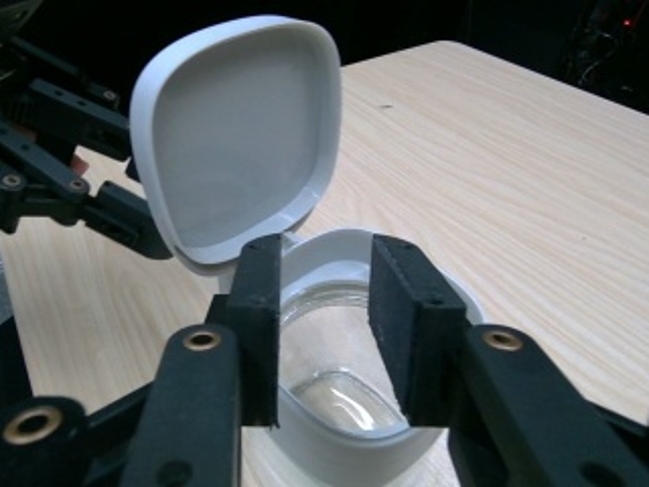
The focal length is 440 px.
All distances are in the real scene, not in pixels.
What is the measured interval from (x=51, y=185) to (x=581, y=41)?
1990 millimetres

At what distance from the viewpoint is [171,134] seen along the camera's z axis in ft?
0.417

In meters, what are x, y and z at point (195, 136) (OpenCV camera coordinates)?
(-0.040, -0.033, 0.135)

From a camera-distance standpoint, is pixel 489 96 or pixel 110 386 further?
pixel 489 96

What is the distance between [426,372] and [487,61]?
1.923 feet

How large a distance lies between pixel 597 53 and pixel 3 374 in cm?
205.8

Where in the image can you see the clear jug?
(337, 396)

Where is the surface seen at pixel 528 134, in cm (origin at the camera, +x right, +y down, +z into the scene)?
(19.6, -10.5, 44.2)

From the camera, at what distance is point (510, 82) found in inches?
20.84

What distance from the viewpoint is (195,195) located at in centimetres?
14.6

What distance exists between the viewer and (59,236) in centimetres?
30.9

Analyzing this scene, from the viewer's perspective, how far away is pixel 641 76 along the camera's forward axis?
65.58 inches

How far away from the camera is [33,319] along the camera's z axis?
256 mm

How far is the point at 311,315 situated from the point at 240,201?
125 mm

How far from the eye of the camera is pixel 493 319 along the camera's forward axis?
27.7 centimetres

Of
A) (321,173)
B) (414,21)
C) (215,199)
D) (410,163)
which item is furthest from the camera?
(414,21)

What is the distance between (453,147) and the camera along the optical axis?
42.0 cm

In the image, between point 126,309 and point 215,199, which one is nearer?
point 215,199
